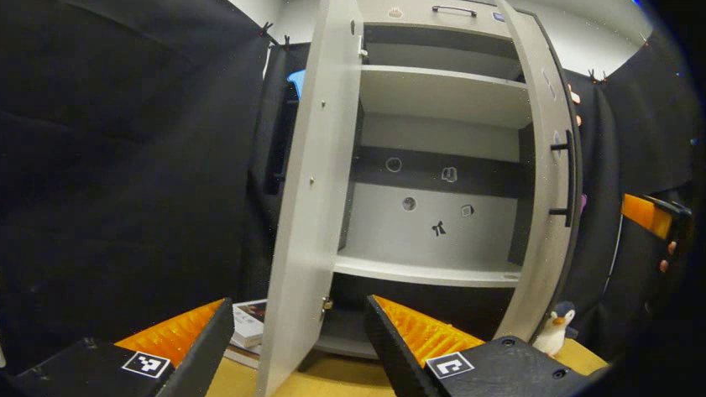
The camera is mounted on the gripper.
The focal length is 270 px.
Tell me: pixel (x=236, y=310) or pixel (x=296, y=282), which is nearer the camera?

pixel (x=296, y=282)

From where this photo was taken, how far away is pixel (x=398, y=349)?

9.8 cm

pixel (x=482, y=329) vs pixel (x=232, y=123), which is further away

pixel (x=232, y=123)

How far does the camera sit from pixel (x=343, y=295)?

72.4 cm

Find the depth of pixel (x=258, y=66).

112.2 cm

